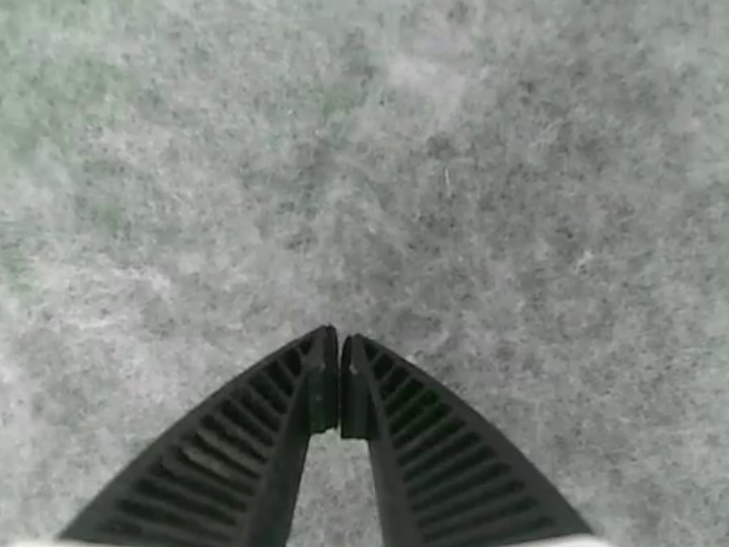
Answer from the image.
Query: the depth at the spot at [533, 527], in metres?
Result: 0.08
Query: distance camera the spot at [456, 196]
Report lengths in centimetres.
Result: 14
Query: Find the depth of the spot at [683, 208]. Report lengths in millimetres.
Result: 136
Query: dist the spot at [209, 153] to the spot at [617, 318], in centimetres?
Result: 9
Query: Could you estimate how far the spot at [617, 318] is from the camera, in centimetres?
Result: 14
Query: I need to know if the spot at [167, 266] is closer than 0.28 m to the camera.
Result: Yes
